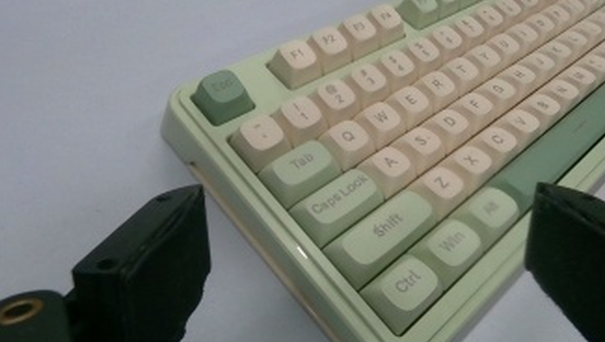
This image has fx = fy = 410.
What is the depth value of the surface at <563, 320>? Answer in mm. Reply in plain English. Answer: 149 mm from the camera.
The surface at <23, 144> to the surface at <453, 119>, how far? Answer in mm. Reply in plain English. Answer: About 193 mm.
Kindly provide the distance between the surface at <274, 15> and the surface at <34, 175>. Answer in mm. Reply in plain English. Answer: My estimate is 167 mm.
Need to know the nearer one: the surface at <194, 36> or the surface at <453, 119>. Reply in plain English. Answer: The surface at <453, 119>.
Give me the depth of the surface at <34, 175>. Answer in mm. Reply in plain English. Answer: That's 180 mm.
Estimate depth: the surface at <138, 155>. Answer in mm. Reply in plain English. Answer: The surface at <138, 155> sits about 190 mm away.
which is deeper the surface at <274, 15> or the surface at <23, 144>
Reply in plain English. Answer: The surface at <274, 15>, I'd say.
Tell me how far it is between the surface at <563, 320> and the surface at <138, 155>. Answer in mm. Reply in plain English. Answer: Roughly 193 mm.
